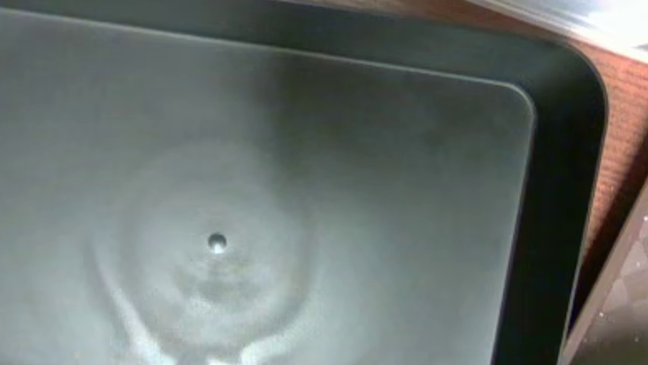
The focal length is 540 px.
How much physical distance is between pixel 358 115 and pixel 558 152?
8.0 centimetres

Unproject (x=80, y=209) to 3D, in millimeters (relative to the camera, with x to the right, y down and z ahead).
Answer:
(-102, 11, 227)

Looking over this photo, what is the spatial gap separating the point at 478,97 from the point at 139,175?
0.145m

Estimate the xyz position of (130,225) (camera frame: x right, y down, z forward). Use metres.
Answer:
(-0.081, 0.018, 0.228)

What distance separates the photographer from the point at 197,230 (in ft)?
0.747

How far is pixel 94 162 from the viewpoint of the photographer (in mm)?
227

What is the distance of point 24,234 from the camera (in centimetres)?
22.8

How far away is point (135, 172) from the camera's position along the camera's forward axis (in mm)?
227

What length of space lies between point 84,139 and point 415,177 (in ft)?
0.455

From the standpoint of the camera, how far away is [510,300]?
22.5 cm

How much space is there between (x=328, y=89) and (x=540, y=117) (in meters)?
0.087

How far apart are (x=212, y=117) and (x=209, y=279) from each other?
6.8cm

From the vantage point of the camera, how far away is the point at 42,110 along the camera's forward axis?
226 millimetres

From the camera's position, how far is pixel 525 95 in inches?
8.83

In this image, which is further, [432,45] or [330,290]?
[330,290]

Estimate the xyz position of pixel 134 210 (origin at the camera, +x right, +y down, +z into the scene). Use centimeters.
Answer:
(-8.0, 1.2, 22.7)

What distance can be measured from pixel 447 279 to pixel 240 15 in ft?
0.442

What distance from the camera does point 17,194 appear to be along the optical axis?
0.745 feet

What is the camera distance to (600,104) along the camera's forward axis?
188 millimetres

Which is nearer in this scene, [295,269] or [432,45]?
[432,45]
